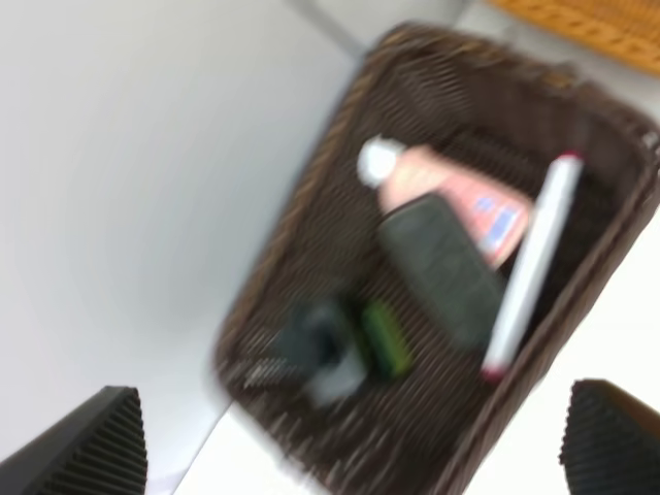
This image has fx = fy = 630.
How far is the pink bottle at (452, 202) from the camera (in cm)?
44.2
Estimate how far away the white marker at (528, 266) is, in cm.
41.3
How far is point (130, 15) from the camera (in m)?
0.322
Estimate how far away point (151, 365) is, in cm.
49.3
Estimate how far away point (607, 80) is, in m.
0.445
